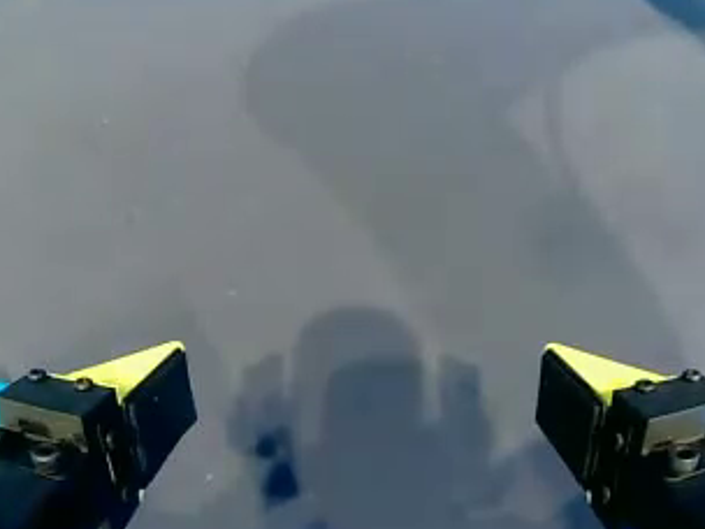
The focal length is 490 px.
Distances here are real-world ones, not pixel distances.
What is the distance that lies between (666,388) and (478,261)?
20.2 centimetres

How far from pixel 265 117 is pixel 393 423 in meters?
0.204

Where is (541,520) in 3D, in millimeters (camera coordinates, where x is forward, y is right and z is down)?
(237, 102, 150)

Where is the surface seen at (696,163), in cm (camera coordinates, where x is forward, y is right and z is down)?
(28.4, 24.8, -6.0)

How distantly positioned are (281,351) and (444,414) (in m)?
0.094

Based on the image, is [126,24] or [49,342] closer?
[49,342]

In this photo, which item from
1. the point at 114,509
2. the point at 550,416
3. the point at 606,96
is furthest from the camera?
the point at 606,96

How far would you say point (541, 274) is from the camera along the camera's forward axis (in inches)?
10.73

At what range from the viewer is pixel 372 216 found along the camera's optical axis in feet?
0.938

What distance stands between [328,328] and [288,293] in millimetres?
30

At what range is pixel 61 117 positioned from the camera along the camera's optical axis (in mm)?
314

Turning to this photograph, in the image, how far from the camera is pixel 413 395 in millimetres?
260

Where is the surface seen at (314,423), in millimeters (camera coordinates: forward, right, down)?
(258, -21, 87)

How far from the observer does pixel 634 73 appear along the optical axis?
304 millimetres

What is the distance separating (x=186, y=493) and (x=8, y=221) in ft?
0.735

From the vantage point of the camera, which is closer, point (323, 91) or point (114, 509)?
point (114, 509)

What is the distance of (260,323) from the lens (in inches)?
10.72

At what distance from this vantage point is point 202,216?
0.950 feet

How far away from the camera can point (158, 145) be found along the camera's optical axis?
0.998 ft

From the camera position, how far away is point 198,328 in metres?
0.273

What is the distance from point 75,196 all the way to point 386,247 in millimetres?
212

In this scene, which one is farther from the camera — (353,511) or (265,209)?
(265,209)

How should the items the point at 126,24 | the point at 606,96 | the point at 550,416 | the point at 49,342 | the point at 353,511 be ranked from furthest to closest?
1. the point at 126,24
2. the point at 606,96
3. the point at 49,342
4. the point at 353,511
5. the point at 550,416
